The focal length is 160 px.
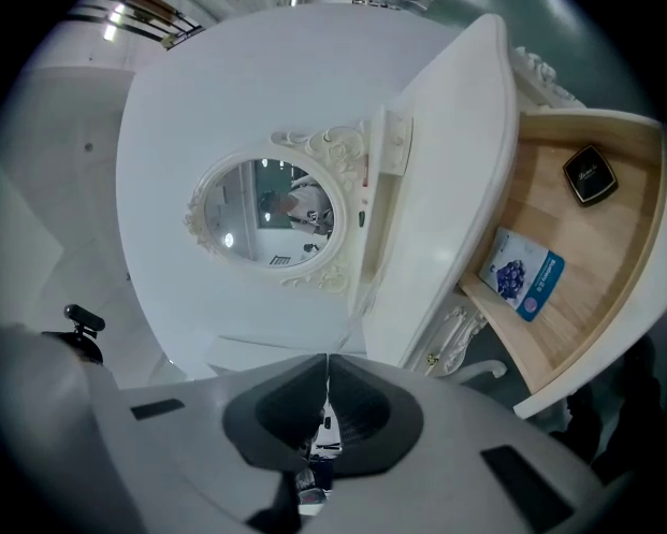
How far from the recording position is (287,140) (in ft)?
1.458

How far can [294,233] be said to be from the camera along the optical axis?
0.671m

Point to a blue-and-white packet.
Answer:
(524, 274)

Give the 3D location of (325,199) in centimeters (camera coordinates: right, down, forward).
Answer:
(-2.8, -25.6, 59.0)

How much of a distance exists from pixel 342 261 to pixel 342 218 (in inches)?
7.38

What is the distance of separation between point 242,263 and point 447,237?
785 millimetres

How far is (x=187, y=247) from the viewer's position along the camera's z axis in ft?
2.336

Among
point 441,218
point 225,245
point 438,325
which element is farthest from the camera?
point 225,245

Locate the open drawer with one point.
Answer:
(591, 272)

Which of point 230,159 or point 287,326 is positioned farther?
point 287,326

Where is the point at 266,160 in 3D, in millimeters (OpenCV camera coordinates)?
(-241, -393, 514)

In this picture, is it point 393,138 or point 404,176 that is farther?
point 404,176

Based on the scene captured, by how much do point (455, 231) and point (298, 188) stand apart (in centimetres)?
53.8

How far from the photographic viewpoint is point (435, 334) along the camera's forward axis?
1.086ft

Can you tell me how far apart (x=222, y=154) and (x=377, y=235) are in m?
0.640

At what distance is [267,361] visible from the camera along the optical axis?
3.455ft

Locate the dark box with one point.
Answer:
[588, 173]

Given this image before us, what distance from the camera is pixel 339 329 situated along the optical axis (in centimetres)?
103.5

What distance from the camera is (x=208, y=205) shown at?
58.5 cm

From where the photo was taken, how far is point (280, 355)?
1.108 meters
